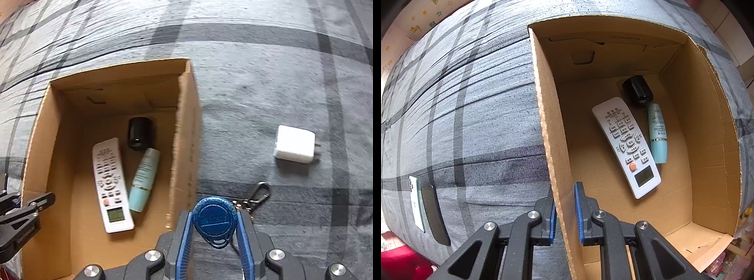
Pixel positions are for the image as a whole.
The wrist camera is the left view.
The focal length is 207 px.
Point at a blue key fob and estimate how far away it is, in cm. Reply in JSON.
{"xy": [214, 220], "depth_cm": 11.7}
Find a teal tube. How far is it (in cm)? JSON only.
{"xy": [144, 180], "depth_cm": 26.2}
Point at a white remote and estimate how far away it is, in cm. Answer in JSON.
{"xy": [110, 185], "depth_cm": 26.5}
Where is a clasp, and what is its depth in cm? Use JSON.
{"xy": [257, 195], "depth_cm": 26.6}
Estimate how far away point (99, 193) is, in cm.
26.5
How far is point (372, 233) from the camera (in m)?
0.225
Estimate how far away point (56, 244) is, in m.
0.230
